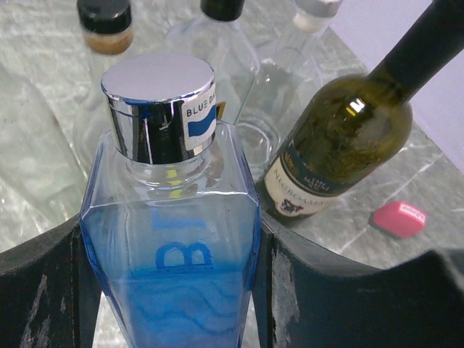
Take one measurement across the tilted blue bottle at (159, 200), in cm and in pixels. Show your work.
Physical size: about 6.0 cm
Edges: (83, 200), (258, 200)
Size in pixels = 258 - 83 = 175 px
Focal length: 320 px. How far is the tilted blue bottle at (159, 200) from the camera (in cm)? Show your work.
Distance = focal length * physical size / size in pixels = 320 * 6.0 / 175 = 11.0 cm
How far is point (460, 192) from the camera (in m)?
0.439
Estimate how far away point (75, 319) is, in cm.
9.9
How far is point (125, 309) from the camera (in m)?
0.117
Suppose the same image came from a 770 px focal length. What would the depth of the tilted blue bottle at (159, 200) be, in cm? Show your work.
Distance = focal length * physical size / size in pixels = 770 * 6.0 / 175 = 26.4 cm
